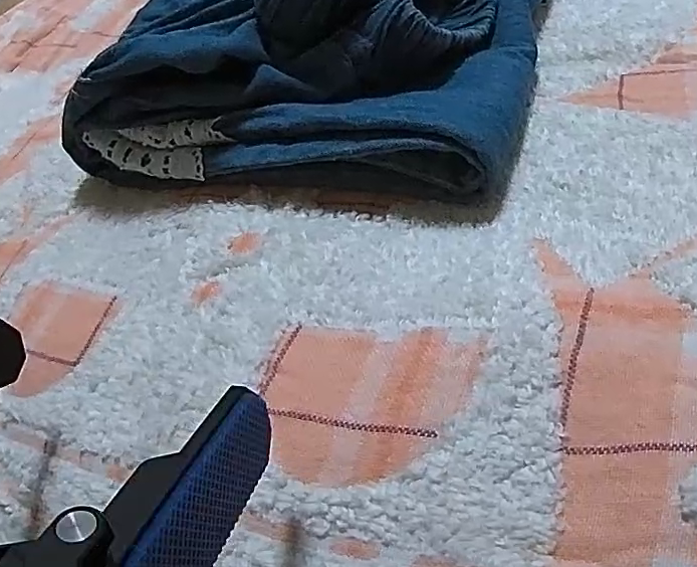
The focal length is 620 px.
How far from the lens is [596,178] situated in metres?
0.178

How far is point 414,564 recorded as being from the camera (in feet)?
0.397

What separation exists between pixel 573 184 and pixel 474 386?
0.077 meters

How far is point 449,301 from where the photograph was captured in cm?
16.2

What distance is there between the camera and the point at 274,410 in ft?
0.514

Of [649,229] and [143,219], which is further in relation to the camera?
[143,219]

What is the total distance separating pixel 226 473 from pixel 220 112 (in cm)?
14.9

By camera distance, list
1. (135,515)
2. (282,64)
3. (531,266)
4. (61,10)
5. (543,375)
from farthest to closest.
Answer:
(61,10)
(282,64)
(531,266)
(543,375)
(135,515)

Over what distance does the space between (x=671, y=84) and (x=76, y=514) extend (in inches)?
8.84

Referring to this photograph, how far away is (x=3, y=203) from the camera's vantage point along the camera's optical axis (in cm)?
27.7

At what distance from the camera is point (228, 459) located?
0.107 metres

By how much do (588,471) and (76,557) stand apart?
99 millimetres

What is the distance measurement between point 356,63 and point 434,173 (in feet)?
0.184

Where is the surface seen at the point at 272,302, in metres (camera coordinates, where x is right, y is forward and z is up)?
(-0.023, 0.182, -0.006)

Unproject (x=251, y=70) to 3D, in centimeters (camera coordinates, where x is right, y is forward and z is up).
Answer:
(-3.7, 21.2, 7.4)

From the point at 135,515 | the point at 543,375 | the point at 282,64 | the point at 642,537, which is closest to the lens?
the point at 135,515

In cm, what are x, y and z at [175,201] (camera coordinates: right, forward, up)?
(-6.8, 23.2, 3.0)

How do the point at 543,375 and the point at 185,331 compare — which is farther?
the point at 185,331

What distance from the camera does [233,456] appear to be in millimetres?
108

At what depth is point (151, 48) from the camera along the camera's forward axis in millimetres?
207

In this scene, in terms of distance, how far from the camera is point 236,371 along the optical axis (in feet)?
0.556

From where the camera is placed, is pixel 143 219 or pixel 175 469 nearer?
pixel 175 469

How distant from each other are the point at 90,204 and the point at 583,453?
0.216 meters
